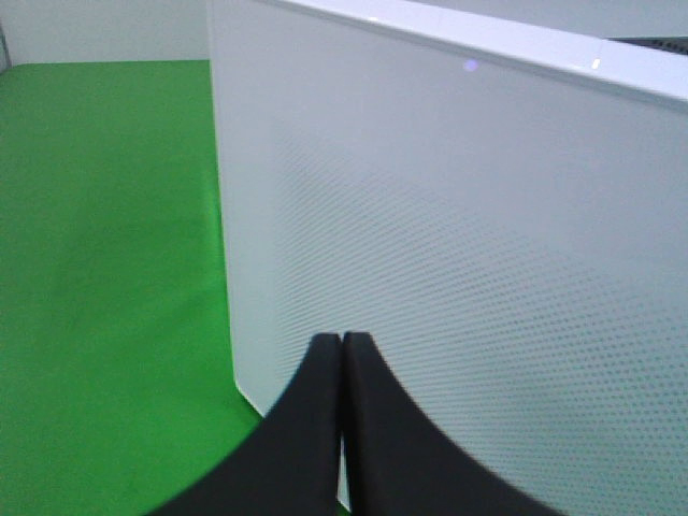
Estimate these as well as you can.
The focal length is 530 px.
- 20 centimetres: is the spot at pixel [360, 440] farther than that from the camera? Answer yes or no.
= no
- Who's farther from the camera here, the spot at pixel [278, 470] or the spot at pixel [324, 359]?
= spot at pixel [324, 359]
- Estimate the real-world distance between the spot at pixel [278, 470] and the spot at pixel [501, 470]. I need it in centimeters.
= 11.8
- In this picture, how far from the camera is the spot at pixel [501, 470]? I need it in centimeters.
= 16.2
